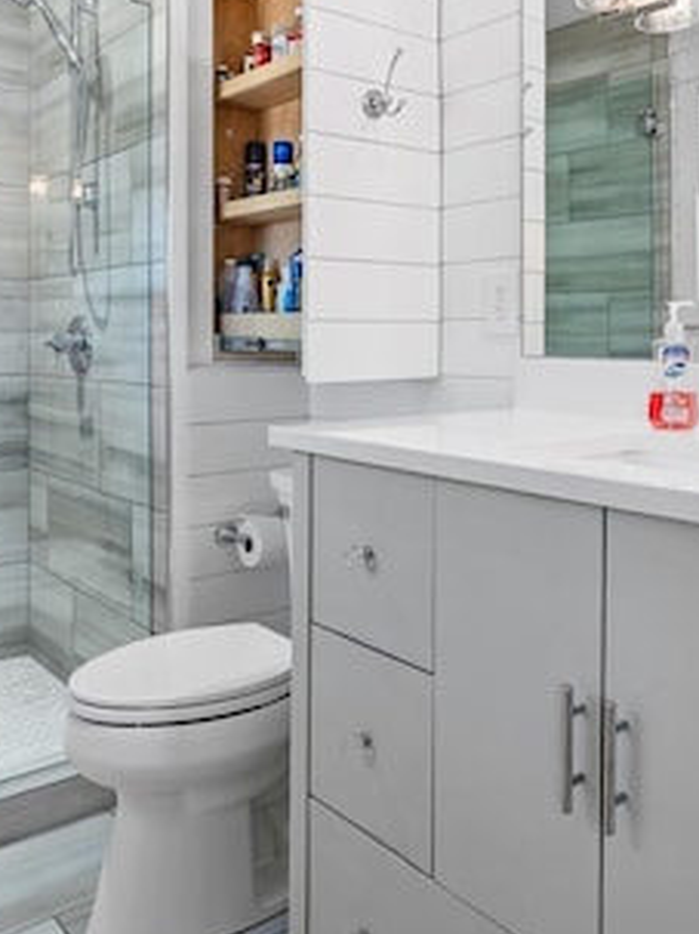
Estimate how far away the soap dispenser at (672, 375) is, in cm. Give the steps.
Edges: (672, 301), (672, 432)
Real size ≈ 21.5 cm
Size in pixels = 432 - 301 = 131 px
Focal length ≈ 940 px
Depth = focal length × real size / size in pixels = 940 × 21.5 / 131 = 154.3 cm
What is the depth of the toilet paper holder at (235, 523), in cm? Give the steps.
Edges: (211, 532), (284, 521)
Real size ≈ 17.7 cm
Size in pixels = √((284 - 211)² + (532 - 521)²) = 74 px
Depth = focal length × real size / size in pixels = 940 × 17.7 / 74 = 224.8 cm
